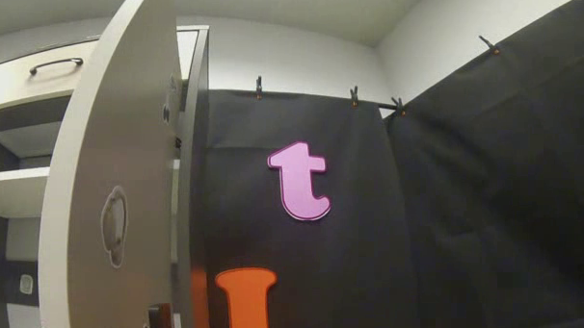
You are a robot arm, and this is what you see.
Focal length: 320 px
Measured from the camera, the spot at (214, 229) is 30.1 in away.
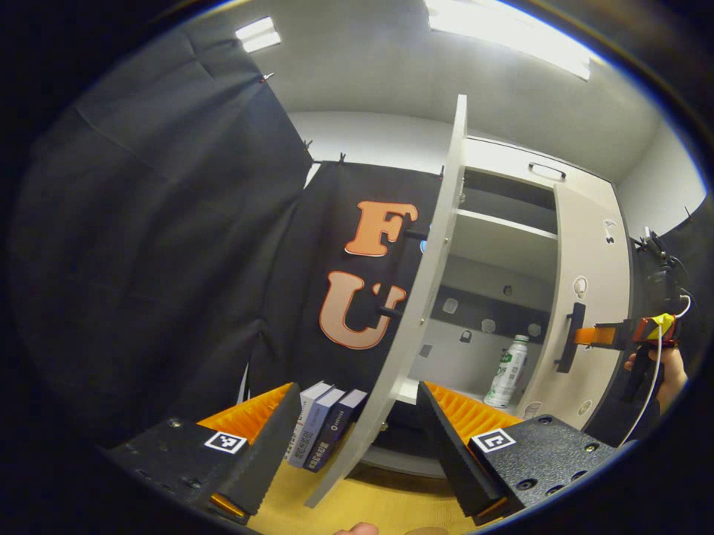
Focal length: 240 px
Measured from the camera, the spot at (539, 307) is 23.7 in away.
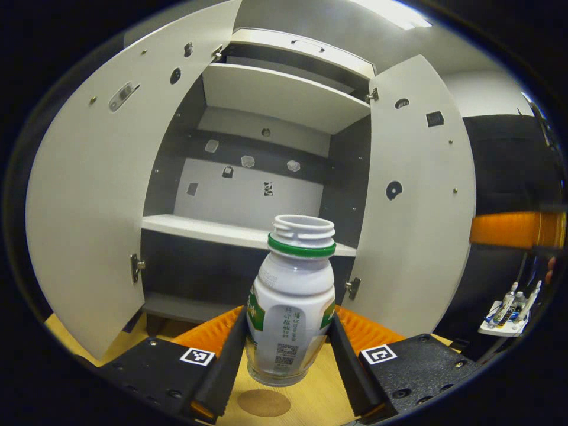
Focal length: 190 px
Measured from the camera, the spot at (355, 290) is 14.7 in away.
